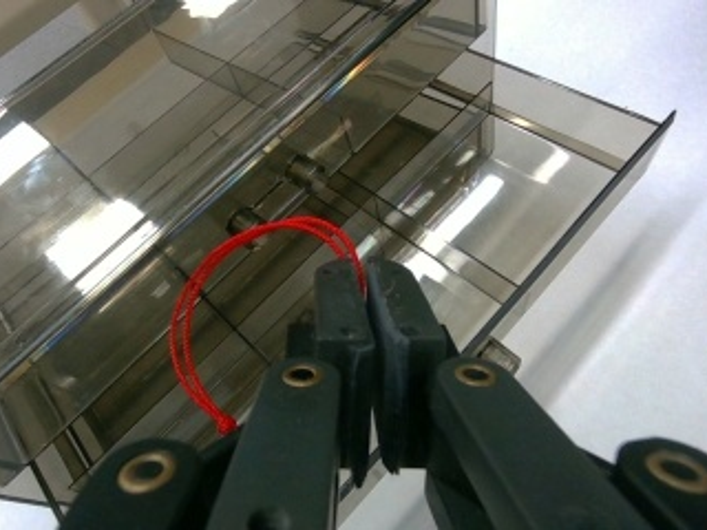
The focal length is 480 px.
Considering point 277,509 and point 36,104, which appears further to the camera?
point 36,104

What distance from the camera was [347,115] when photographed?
6.22 inches

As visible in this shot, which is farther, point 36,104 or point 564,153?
point 564,153

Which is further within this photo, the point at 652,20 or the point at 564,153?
the point at 652,20

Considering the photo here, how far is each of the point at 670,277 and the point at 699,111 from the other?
9.9 cm

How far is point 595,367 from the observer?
0.19 m

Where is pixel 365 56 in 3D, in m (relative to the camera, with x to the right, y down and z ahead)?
(0.004, -0.066, 0.151)

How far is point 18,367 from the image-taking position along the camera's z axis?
4.54 inches

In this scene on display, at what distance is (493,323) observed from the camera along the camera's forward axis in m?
0.14

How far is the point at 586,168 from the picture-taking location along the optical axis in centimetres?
23.8

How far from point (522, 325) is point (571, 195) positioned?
0.07 m

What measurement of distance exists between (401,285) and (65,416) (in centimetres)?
11.0

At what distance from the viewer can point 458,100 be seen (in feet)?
0.73

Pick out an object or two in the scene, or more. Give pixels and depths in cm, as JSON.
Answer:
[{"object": "smoky box", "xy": [186, 199], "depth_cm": 13.2}]

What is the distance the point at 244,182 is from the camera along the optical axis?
0.14 meters

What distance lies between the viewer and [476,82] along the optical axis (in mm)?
206

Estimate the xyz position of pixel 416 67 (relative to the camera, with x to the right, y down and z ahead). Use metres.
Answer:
(0.022, -0.070, 0.172)
